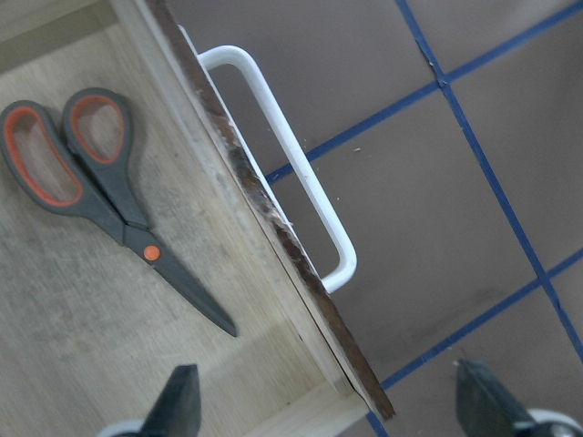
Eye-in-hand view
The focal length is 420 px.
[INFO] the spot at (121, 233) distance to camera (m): 0.266
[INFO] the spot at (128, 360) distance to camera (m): 0.275
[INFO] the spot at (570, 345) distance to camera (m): 0.469
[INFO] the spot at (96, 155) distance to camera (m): 0.266
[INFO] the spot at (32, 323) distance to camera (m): 0.263
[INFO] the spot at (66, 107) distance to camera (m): 0.260
